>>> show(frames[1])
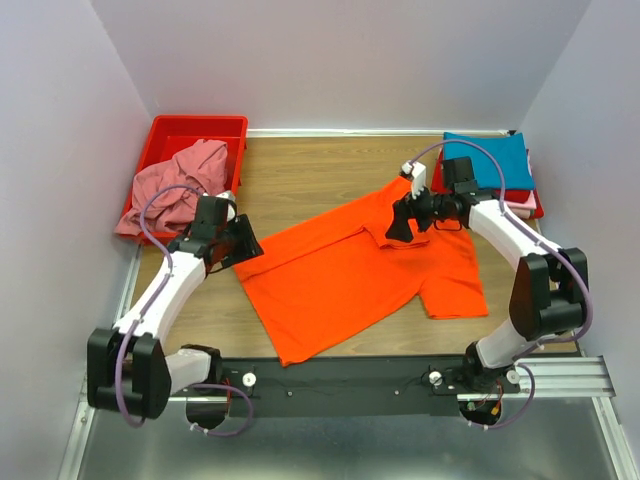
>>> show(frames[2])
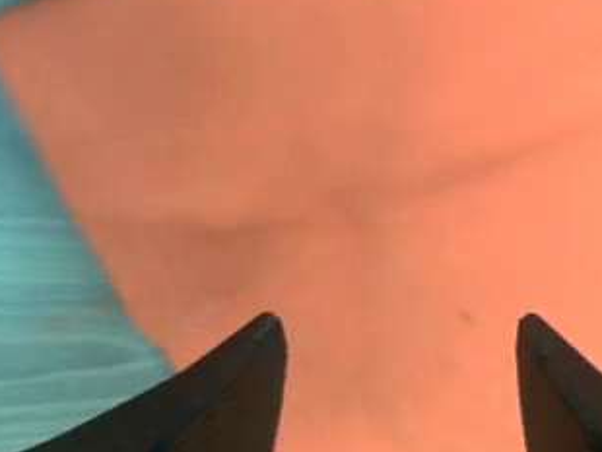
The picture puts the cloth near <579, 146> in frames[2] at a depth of 23.7 cm.
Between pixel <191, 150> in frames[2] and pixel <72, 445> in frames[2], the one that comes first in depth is pixel <72, 445> in frames[2].
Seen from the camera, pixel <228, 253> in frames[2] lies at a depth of 22.4 cm.
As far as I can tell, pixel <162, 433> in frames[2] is 9.1 cm from the camera.
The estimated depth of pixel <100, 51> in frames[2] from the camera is 20.3 cm.
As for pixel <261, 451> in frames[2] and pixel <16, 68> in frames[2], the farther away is pixel <16, 68> in frames[2].
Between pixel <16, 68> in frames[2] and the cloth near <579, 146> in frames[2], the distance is 16.4 cm.
